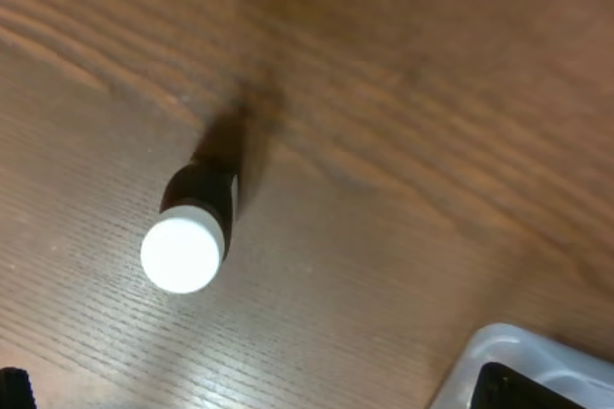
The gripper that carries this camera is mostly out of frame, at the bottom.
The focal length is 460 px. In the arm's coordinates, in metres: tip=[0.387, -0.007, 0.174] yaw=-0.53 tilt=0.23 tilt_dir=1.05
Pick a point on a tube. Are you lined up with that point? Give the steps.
Tube: at (186, 243)
Going straight down, the gripper lands at: (242, 213)
Error right in the image ~ -0.020 m
Error up in the image ~ 0.012 m (measured parallel to the ground, though from here the point appears below the landing spot)
Image right, in the arm's axes = (cos(yaw), sin(yaw)) = (cos(-0.53), sin(-0.53)) = (0.863, -0.506)
Image up, in the arm's axes = (-sin(yaw), cos(yaw)) = (0.506, 0.863)
Move = error right * image right + error up * image up = -0.020 * (0.863, -0.506) + 0.012 * (0.506, 0.863) = (-0.011, 0.020) m
Target = tip + move = (0.387, -0.007) + (-0.011, 0.020) = (0.376, 0.013) m
Distance to move = sqrt((-0.011)**2 + 0.020**2) = 0.023 m
Lined up (within 0.02 m)? 0.023 >= 0.02, so no
